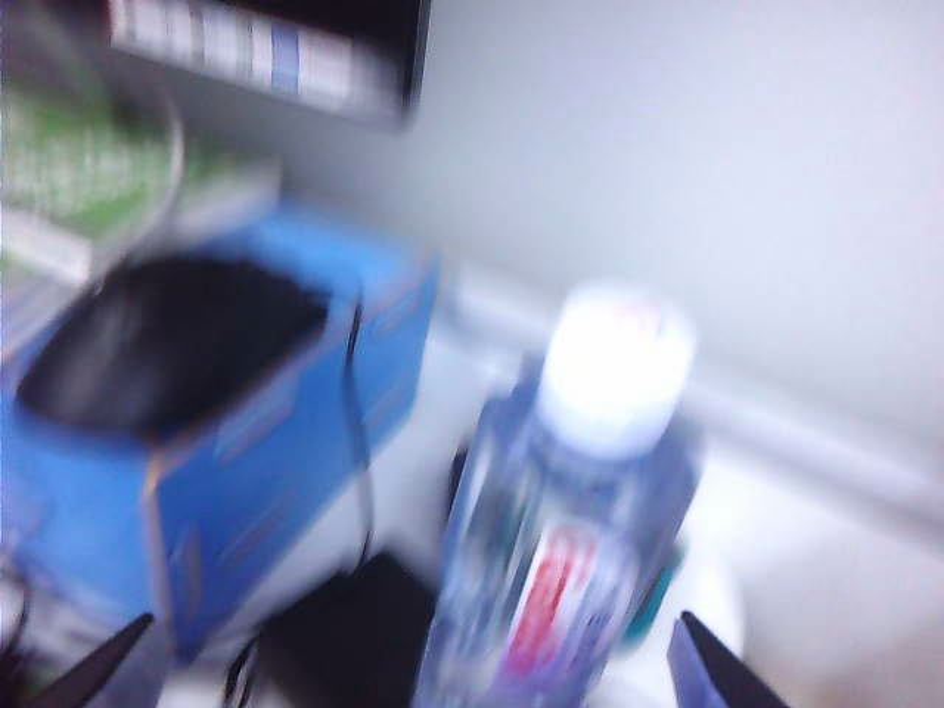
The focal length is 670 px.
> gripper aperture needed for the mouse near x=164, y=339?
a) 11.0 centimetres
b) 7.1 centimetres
b) 7.1 centimetres
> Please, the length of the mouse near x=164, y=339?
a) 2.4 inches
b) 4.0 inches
b) 4.0 inches
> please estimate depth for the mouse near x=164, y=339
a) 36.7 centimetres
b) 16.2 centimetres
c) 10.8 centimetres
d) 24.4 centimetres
d) 24.4 centimetres
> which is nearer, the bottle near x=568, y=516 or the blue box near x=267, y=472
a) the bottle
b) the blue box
a) the bottle
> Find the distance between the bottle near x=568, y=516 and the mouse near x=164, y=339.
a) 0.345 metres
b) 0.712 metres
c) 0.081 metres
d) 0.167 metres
d) 0.167 metres
